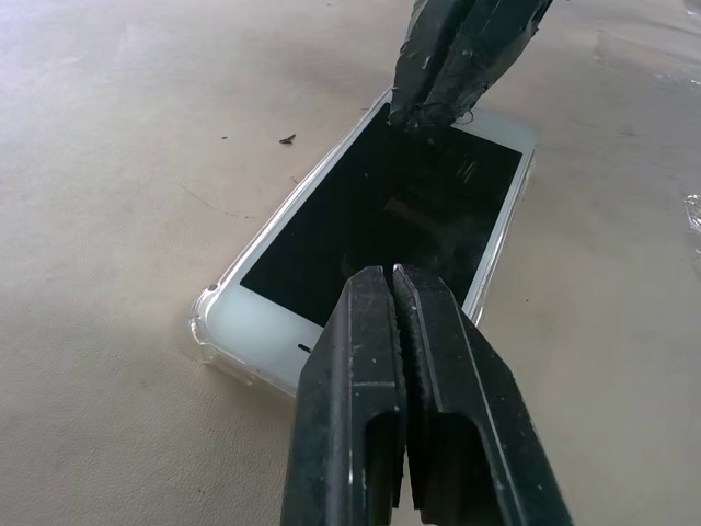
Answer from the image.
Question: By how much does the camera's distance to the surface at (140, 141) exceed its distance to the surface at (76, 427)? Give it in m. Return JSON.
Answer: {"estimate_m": 0.050}

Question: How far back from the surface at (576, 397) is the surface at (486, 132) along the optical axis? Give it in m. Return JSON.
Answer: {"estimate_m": 0.043}

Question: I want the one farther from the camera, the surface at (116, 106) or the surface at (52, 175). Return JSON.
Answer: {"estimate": "surface at (116, 106)"}

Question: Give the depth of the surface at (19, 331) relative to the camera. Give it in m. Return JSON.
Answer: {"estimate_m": 0.093}

